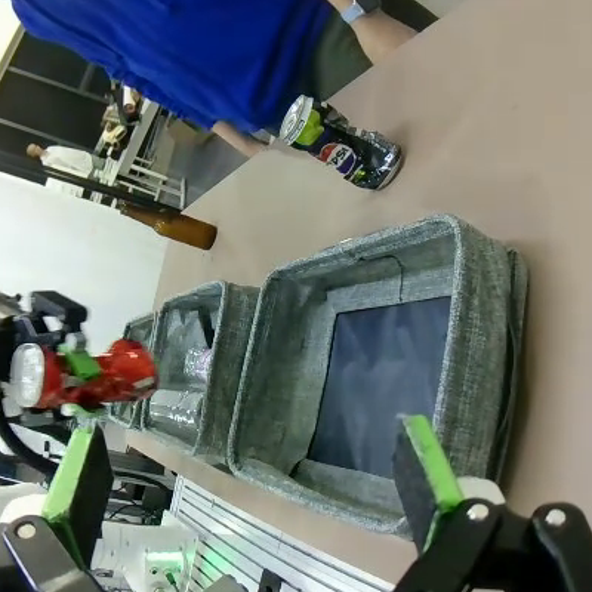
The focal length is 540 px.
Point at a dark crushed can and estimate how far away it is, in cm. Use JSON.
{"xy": [366, 159], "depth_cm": 54.7}
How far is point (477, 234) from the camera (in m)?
0.34
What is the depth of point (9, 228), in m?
2.17
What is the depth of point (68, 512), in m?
0.10
